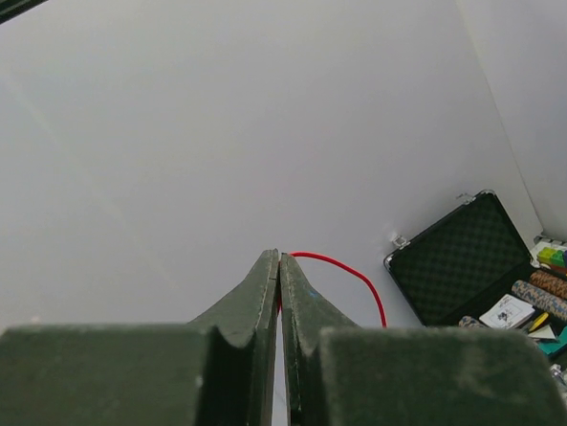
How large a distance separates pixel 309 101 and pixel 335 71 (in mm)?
82

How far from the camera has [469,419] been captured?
0.029 meters

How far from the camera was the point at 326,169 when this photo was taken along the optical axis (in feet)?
2.515

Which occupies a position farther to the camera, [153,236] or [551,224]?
[551,224]

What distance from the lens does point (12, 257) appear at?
60.6cm

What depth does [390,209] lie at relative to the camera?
0.828 meters

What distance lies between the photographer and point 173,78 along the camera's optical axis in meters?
0.649

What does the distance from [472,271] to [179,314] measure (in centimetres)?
65.6

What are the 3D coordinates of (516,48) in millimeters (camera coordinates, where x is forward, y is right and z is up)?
(760, 477, 336)

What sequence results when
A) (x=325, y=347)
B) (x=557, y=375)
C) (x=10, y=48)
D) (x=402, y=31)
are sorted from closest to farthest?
(x=325, y=347) → (x=10, y=48) → (x=557, y=375) → (x=402, y=31)

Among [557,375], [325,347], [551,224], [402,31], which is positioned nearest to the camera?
[325,347]

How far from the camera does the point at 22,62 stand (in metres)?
0.576

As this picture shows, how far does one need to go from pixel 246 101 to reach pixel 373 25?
1.008ft

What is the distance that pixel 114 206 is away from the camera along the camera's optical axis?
64.8cm

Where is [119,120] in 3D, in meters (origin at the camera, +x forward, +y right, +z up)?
(0.632, -0.276, 0.157)

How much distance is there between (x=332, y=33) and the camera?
726 millimetres

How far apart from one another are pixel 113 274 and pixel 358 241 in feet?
1.611

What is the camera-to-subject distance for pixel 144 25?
2.045ft

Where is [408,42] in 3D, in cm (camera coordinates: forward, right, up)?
(77.8, 26.1, 35.5)

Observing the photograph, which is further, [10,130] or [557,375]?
[557,375]

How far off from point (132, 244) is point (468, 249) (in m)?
0.721

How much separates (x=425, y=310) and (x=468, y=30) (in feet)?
2.072

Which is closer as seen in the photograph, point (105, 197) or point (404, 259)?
point (105, 197)
